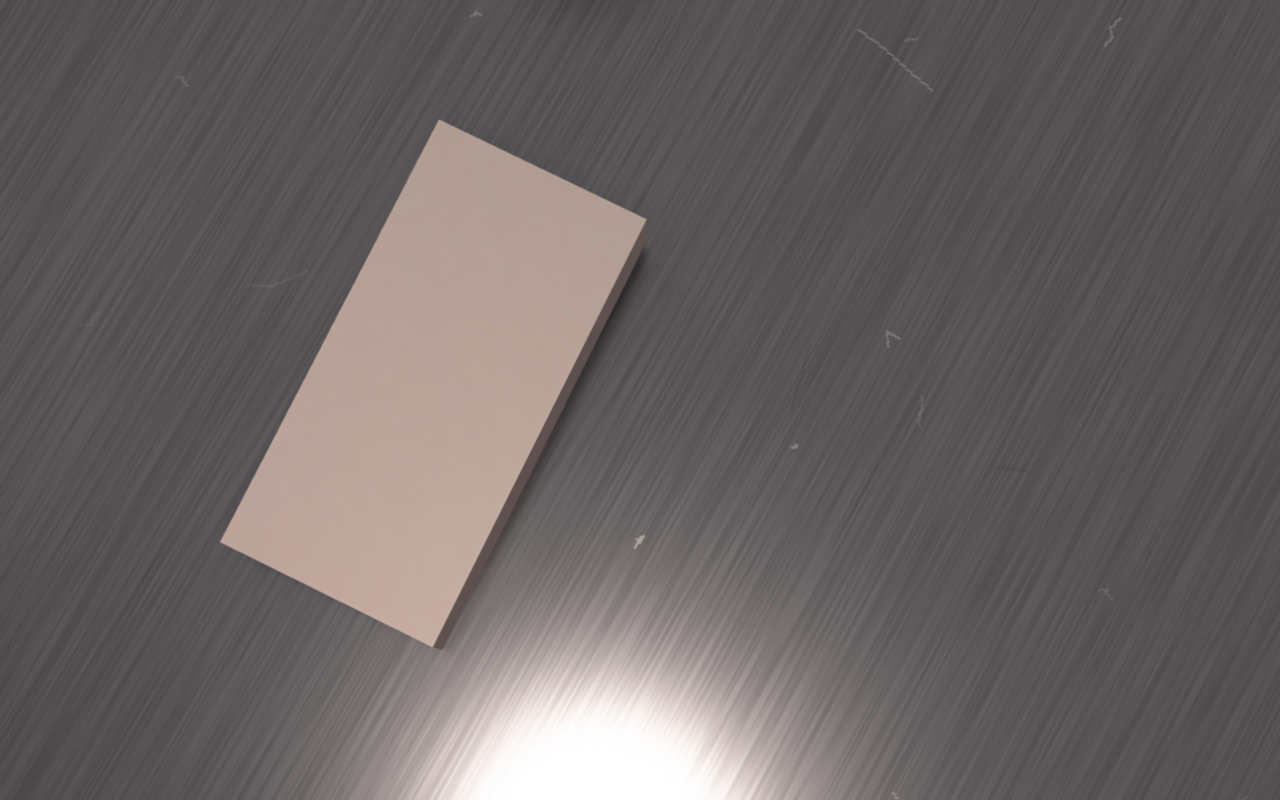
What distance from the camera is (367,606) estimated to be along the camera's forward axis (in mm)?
445

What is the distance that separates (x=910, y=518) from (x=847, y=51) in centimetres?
10.9

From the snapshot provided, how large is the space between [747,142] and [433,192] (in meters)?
0.076

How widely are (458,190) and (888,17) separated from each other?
0.111 meters

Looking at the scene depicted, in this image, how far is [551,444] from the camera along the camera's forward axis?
1.560 ft

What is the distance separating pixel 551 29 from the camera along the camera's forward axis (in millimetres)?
489

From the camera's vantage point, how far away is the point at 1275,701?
0.469m

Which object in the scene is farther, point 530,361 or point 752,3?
point 752,3

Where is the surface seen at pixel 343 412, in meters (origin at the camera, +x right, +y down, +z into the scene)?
(-0.063, 0.003, 0.450)

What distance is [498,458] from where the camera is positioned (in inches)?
17.69

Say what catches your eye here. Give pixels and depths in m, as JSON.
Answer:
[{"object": "block", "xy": [438, 385], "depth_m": 0.451}]

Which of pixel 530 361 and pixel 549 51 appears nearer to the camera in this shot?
pixel 530 361

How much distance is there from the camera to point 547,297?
454 mm

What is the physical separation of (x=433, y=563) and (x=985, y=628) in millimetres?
124

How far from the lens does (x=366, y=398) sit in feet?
1.479

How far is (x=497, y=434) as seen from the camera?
17.72 inches

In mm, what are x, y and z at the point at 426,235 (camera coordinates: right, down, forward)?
(-46, -35, 456)
